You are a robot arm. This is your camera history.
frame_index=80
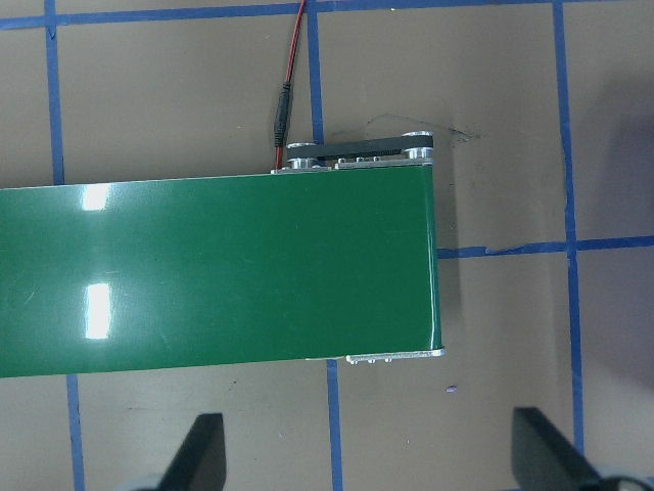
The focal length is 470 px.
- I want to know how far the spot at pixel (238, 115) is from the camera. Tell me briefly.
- The depth is 44.6 cm.
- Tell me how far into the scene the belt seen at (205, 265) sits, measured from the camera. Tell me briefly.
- Depth: 38.0 cm.
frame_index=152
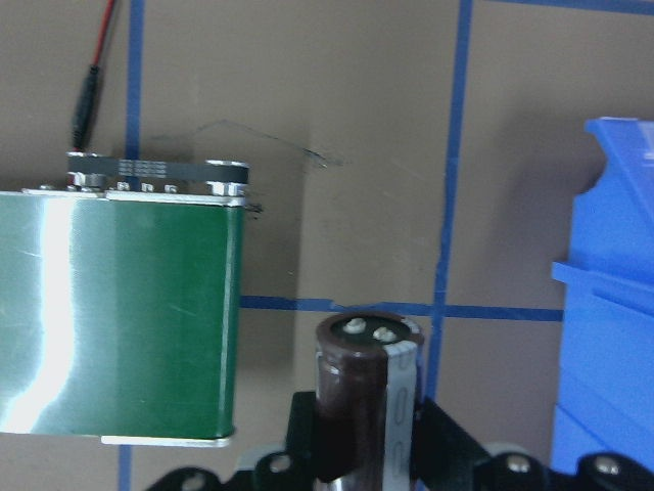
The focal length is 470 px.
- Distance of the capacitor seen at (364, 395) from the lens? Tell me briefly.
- It's about 12.4 cm away.
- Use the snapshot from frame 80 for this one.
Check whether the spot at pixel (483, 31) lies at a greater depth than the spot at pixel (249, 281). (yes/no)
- yes
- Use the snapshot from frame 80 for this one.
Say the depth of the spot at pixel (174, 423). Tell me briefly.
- The camera is 45.0 cm from the spot at pixel (174, 423).
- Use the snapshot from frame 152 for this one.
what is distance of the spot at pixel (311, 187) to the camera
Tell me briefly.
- Close to 36.2 cm.
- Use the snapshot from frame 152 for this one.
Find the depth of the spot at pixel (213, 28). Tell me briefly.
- Roughly 34.4 cm.
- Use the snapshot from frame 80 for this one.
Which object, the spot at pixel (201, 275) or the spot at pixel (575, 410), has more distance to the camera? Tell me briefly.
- The spot at pixel (575, 410).
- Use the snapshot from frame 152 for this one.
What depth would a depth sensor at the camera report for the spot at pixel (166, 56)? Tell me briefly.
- That's 34.5 cm.
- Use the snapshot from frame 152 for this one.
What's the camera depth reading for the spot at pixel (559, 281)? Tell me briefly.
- The depth is 37.9 cm.
